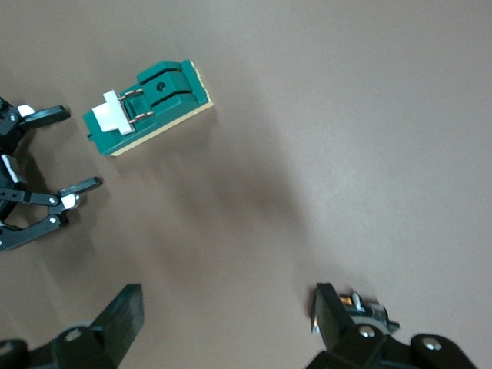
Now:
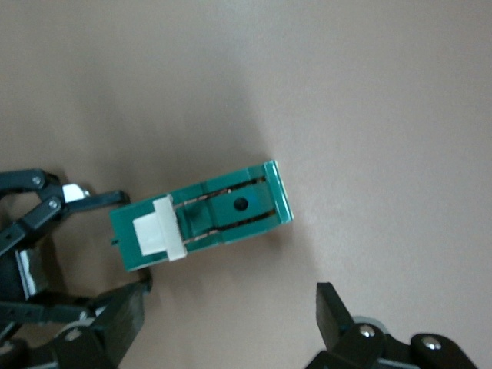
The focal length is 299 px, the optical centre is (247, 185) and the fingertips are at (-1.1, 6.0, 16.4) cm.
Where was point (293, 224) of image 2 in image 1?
[216, 110]
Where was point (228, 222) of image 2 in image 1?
[154, 100]
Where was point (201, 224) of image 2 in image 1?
[142, 111]
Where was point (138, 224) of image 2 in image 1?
[96, 111]
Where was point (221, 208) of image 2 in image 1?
[148, 92]
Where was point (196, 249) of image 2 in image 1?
[143, 129]
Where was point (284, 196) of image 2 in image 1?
[200, 84]
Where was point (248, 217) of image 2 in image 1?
[167, 94]
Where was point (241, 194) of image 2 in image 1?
[159, 79]
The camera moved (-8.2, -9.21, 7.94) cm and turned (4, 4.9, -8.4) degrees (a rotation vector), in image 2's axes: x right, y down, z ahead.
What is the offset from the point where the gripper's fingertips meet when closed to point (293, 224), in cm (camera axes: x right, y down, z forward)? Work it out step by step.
In image 1: (216, 110)
Lens distortion: small
Corrected for the turn = (216, 110) rotated by (-4, -4.9, 8.4) degrees = (200, 126)
Shift in y = 126 - 224 = -98 px
Pixels from centre = 126 - 185 = -59 px
Depth = (focal length × move down - pixels from centre × move ahead) / shift = (299 × (-9.21) - (-59) × 7.94) / (-98) = (-2753.79 - (-468.46)) / (-98) = -2285.33 / (-98) = 23.3 cm
Right of the camera = (x - centre x) × depth / focal length = (293 - 247) × 23.3 / 299 = 3.6 cm
Down from the camera = (y - centre y) × depth / focal length = (224 - 185) × 23.3 / 299 = 3.0 cm
Offset = (right, down, depth) - fingertips = (3.6, 3.0, 23.3) - (-1.1, 6.0, 16.4) = (4.7, -3.0, 6.9) cm
Between the fingers? no
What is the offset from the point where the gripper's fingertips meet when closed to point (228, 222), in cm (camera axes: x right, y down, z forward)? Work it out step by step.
In image 1: (154, 100)
Lens distortion: small
Corrected for the turn = (154, 100) rotated by (-4, -4.9, 8.4) degrees = (140, 105)
Shift in y = 105 - 222 = -117 px
Pixels from centre = 105 - 185 = -80 px
Depth = (focal length × move down - pixels from centre × move ahead) / shift = (299 × (-9.21) - (-80) × 7.94) / (-117) = (-2753.79 - (-635.2)) / (-117) = -2118.59 / (-117) = 18.1 cm
Right of the camera = (x - centre x) × depth / focal length = (228 - 247) × 18.1 / 299 = -1.2 cm
Down from the camera = (y - centre y) × depth / focal length = (222 - 185) × 18.1 / 299 = 2.2 cm
Offset = (right, down, depth) - fingertips = (-1.2, 2.2, 18.1) - (-1.1, 6.0, 16.4) = (-0.1, -3.8, 1.7) cm
Between the fingers? no
